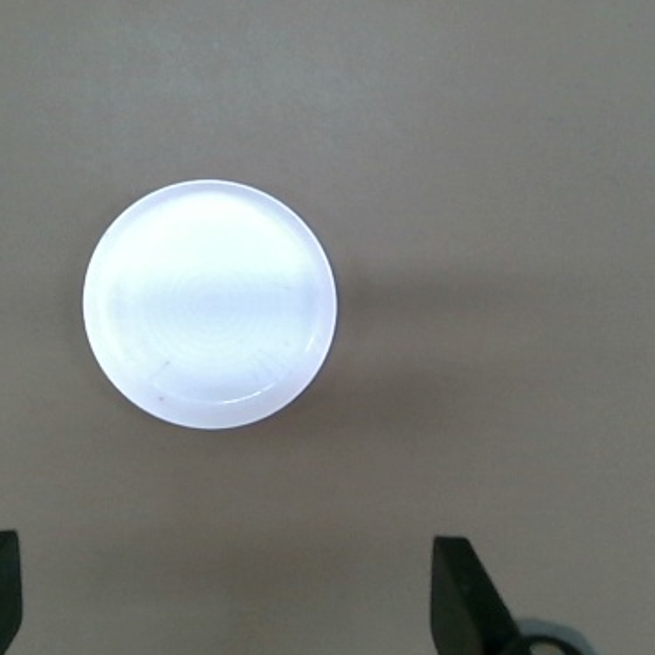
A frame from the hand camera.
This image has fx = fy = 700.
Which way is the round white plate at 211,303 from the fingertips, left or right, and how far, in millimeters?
Left 36 millimeters.

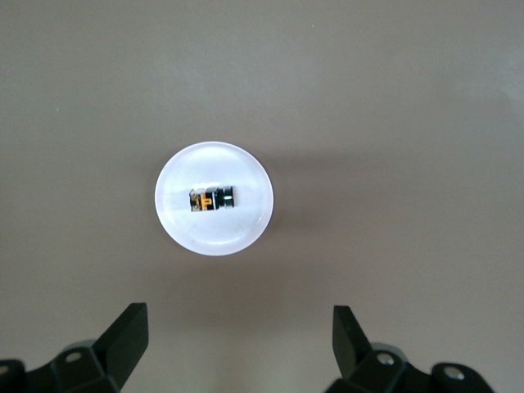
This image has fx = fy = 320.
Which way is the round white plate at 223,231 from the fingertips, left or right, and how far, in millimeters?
Left 53 millimeters.

